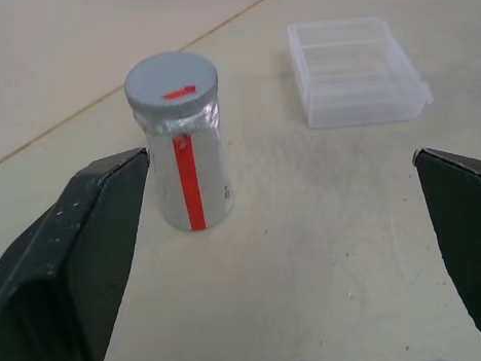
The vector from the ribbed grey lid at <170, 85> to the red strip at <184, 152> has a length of 3.7 cm.
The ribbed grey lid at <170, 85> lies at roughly 20.2 cm from the camera.
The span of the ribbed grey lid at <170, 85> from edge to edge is 4.6 cm.
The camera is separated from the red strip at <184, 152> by 21.6 cm.
